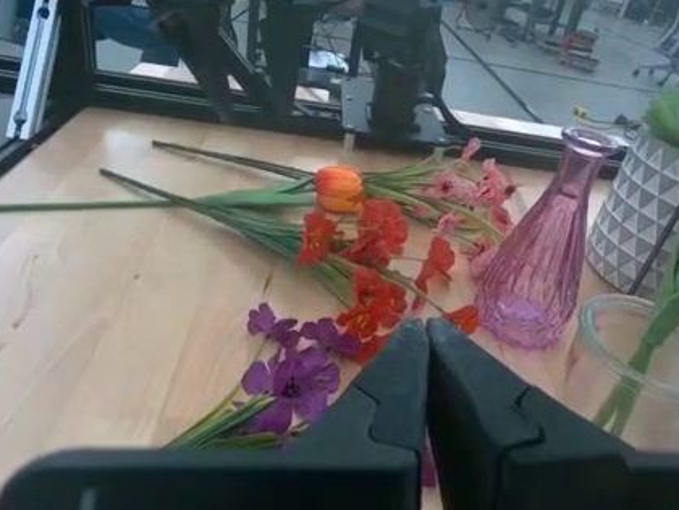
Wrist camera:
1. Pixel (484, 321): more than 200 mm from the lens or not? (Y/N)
Y
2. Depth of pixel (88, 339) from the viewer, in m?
0.313 m
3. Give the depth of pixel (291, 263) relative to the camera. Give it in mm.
403 mm
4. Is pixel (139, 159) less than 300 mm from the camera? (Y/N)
N
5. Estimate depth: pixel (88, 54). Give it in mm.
575 mm
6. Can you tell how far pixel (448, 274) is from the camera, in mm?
411 mm
